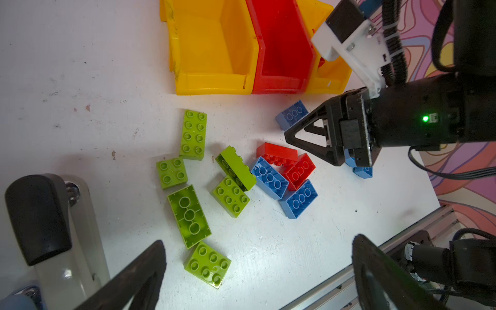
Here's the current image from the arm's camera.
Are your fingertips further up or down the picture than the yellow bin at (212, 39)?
down
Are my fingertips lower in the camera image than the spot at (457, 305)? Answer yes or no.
no
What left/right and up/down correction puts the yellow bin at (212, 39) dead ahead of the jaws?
left 6.4 cm; up 11.8 cm
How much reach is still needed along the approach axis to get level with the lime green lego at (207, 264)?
approximately 7.0 cm
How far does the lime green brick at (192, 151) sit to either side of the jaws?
left 7.6 cm
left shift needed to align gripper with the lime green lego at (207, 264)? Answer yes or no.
yes
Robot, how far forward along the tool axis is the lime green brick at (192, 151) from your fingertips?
approximately 15.2 cm
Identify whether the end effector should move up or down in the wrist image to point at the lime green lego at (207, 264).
down
